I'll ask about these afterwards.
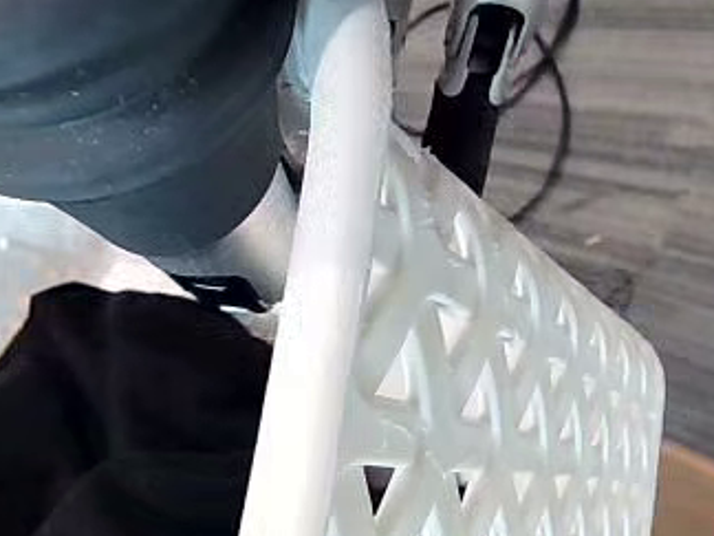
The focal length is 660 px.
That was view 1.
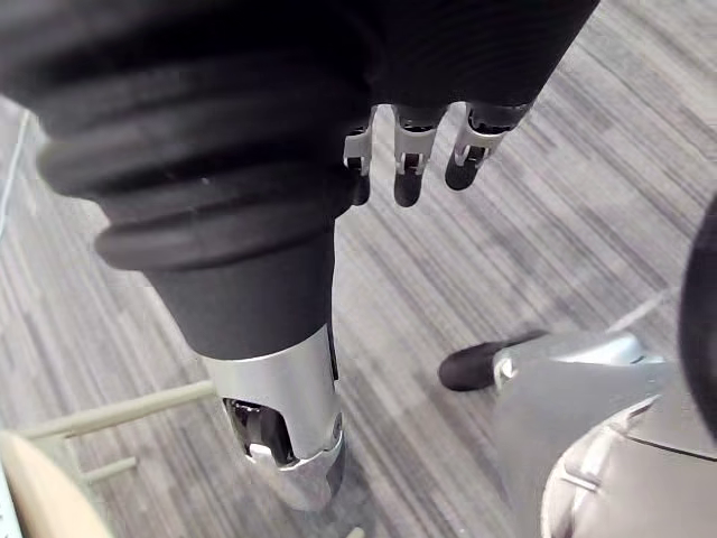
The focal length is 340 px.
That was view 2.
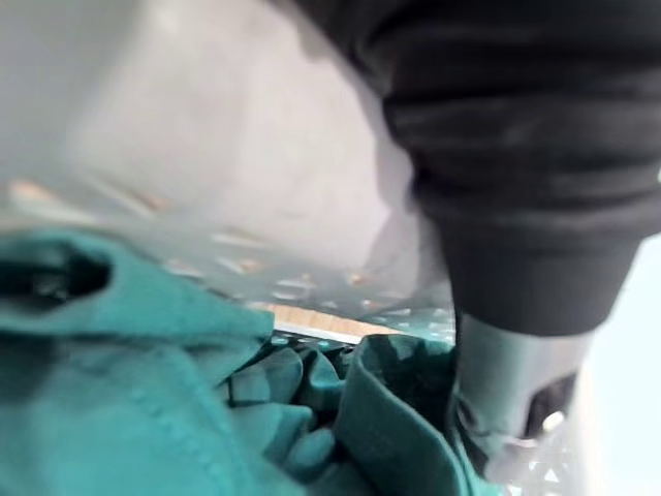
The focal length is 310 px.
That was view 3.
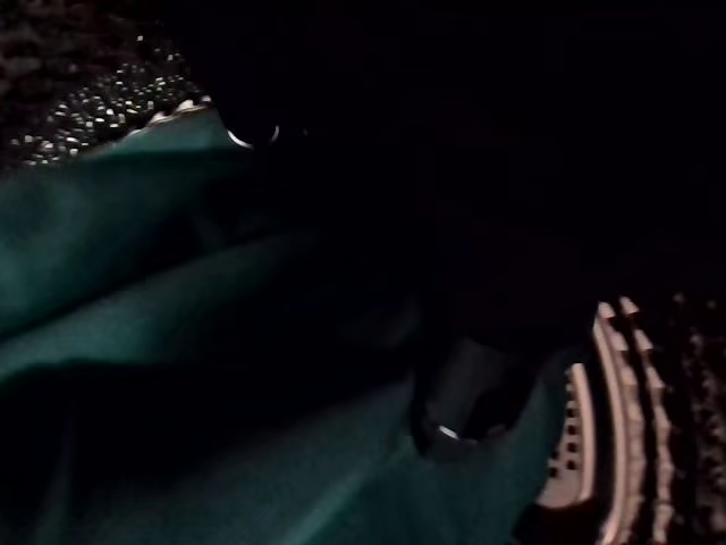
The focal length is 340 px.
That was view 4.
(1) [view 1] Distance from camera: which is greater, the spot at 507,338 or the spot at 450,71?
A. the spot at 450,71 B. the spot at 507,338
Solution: A
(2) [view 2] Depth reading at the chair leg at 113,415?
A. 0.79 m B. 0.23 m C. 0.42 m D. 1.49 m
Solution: C
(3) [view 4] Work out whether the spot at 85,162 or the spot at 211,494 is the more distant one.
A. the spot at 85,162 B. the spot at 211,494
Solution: A
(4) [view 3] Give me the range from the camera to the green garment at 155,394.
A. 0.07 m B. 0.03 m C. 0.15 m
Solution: A
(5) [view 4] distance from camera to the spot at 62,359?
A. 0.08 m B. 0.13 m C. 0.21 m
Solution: A
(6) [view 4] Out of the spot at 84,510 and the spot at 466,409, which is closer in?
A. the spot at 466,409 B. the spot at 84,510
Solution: B
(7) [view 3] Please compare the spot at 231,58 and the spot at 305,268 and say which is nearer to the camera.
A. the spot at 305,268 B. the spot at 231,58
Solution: B
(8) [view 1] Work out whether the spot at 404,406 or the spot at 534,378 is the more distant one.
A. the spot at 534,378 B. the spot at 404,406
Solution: A
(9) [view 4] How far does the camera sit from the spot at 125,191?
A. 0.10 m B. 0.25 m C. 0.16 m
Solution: A
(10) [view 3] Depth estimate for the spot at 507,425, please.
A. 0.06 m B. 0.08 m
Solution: B
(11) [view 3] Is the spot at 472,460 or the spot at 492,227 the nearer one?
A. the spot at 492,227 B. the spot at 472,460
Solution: A
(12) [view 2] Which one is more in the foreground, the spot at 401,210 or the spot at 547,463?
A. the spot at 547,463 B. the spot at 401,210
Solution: A
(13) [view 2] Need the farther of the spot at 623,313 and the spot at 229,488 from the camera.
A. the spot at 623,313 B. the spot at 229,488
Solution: B
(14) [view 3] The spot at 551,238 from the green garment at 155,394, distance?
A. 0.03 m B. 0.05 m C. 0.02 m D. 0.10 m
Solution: D
